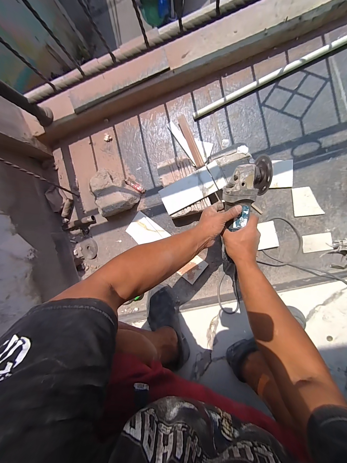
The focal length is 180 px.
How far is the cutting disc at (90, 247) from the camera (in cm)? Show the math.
Endpoints: (89, 237), (89, 259)
Real span ≈ 9.6 cm
Span in the image = 259 - 237 = 22 px
Depth = focal length · real span / span in the image = 180 · 9.6 / 22 = 78.5 cm
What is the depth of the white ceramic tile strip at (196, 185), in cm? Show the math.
Endpoints: (163, 204), (222, 172)
Real span ≈ 22.3 cm
Span in the image = √((222 - 163)² + (204 - 172)²) = 67 px
Depth = focal length · real span / span in the image = 180 · 22.3 / 67 = 59.9 cm
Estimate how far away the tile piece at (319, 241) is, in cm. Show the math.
Endpoints: (302, 244), (332, 241)
Real span ≈ 10.2 cm
Span in the image = √((332 - 302)² + (244 - 241)²) = 30 px
Depth = focal length · real span / span in the image = 180 · 10.2 / 30 = 61.2 cm
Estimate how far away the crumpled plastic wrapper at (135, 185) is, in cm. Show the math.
Endpoints: (125, 179), (145, 192)
Real span ≈ 9.4 cm
Span in the image = √((145 - 125)² + (192 - 179)²) = 24 px
Depth = focal length · real span / span in the image = 180 · 9.4 / 24 = 70.5 cm
